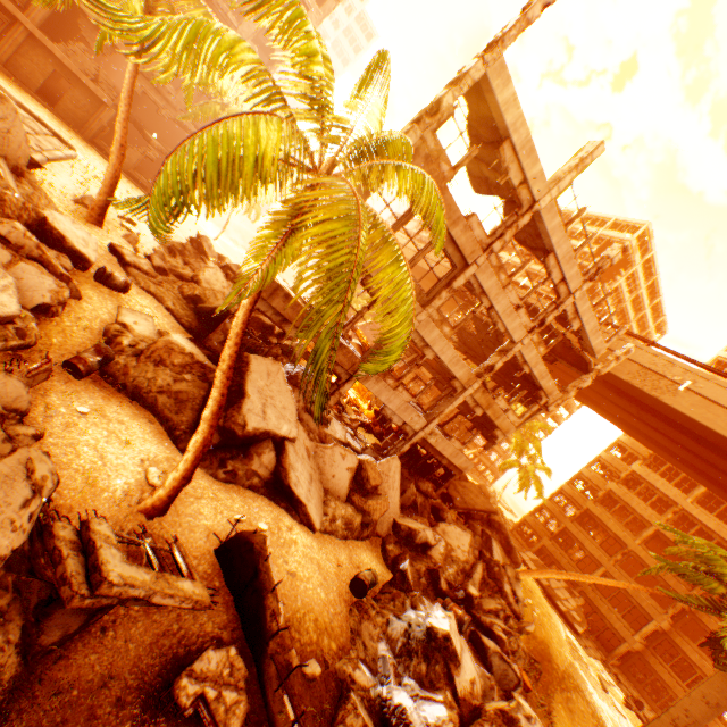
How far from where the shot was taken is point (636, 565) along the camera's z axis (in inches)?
1752

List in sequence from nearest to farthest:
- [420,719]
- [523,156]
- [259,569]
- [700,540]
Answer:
1. [259,569]
2. [420,719]
3. [523,156]
4. [700,540]

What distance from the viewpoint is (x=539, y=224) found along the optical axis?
14.0 meters

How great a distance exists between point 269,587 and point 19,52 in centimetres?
3372

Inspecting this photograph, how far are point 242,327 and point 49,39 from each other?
30247 millimetres

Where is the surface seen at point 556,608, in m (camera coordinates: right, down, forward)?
(16.92, 21.51, 31.94)

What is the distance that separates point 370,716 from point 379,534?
647 centimetres

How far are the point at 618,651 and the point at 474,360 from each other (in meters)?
29.0

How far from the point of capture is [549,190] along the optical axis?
13.1 m

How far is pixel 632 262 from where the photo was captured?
2074 inches

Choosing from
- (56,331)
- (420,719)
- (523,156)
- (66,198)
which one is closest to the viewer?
(420,719)

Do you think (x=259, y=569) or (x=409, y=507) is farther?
(x=409, y=507)

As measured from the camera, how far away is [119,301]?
1123 cm

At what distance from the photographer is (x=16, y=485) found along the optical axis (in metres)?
4.53

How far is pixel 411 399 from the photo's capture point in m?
15.9

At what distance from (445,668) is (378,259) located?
9.63 metres

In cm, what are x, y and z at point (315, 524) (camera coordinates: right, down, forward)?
(-138, 459, 1039)

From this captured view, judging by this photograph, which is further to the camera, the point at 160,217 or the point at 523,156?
the point at 523,156

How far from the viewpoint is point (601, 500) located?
138ft

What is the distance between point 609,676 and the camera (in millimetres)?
28859

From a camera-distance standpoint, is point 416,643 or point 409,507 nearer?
point 416,643

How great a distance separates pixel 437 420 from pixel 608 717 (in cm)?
2348

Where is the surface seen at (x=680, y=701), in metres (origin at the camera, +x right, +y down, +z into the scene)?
(16.79, 17.87, 19.22)
